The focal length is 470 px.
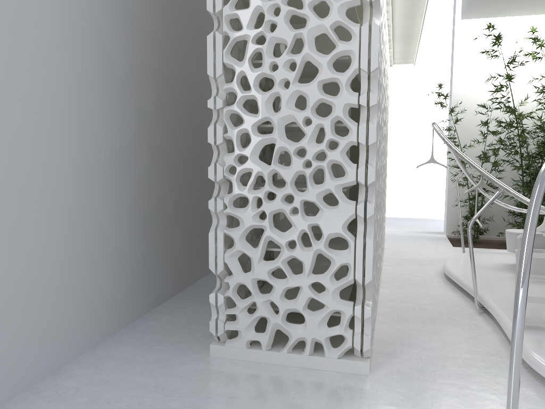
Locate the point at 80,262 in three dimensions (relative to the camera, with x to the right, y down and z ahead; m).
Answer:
(-1.53, 0.46, 3.76)

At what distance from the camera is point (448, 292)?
560cm

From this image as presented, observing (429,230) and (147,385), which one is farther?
(429,230)

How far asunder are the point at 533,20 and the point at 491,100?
6.06 feet

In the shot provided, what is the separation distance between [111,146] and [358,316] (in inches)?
99.1

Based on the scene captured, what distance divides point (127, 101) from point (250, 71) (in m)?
1.47

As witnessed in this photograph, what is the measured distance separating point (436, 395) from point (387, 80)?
4149mm

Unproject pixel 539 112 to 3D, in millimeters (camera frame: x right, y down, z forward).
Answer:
(5095, -1759, 8992)

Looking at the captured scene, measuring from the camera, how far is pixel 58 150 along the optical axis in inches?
137

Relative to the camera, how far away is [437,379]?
343 centimetres

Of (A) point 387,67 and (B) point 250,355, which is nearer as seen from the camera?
(B) point 250,355

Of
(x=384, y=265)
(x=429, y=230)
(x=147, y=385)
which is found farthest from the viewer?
(x=429, y=230)

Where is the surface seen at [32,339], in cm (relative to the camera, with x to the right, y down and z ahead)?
(-167, 94, 328)

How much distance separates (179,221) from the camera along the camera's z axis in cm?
547

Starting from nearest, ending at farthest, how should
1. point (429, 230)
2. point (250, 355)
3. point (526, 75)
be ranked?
point (250, 355) → point (526, 75) → point (429, 230)

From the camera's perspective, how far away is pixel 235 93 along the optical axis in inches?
140

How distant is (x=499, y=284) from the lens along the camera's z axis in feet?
17.7

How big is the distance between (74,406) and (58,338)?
668 millimetres

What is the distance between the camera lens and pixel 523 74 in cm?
900

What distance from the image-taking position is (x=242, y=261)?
4150mm

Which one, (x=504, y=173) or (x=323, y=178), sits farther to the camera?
(x=504, y=173)

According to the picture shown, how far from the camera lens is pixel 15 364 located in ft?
10.3

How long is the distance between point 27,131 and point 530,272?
554cm
